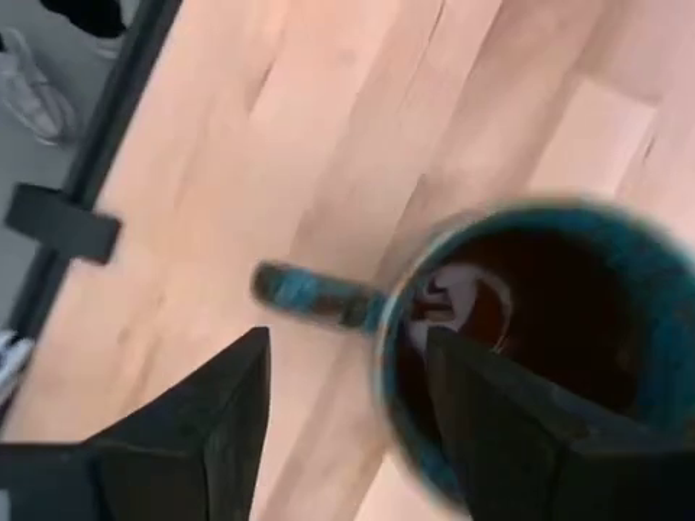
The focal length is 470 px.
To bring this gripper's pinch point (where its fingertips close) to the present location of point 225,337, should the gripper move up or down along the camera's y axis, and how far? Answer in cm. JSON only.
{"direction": "down", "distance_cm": 2.1}

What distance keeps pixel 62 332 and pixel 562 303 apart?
0.810 ft

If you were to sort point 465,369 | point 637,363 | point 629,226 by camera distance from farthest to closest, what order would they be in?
1. point 637,363
2. point 629,226
3. point 465,369

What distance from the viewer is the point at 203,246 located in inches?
9.42

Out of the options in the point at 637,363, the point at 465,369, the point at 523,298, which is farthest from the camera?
the point at 523,298

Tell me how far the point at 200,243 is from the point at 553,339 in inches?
6.86

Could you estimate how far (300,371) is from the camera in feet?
0.800

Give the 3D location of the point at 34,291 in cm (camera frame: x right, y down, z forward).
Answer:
(-16.8, 1.7, 23.7)

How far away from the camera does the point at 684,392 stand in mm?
149

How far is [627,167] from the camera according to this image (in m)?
0.243

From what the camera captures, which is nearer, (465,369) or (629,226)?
(465,369)

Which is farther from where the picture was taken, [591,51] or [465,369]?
[591,51]

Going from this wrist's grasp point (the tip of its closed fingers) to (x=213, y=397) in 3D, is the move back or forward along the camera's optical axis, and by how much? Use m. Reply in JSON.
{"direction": "back", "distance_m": 0.040}

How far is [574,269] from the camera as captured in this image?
0.189 meters

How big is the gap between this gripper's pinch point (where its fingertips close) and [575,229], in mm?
94

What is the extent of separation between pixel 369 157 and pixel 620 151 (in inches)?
4.86

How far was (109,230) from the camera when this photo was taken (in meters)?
0.232

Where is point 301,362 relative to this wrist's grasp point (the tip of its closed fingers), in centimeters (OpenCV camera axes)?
(-2.6, 3.4, 13.4)

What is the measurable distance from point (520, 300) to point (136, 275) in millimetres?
194

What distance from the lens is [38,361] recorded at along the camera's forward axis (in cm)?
24.0

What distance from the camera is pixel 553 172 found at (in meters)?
0.242

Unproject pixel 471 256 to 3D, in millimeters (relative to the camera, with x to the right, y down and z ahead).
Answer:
(59, -2, 233)

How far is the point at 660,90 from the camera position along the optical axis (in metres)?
0.241

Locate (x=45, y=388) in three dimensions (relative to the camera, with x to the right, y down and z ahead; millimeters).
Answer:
(-164, 70, 241)

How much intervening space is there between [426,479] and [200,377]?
84 millimetres

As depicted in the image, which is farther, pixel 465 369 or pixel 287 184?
pixel 287 184

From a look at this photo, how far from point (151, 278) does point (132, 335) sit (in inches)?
1.27
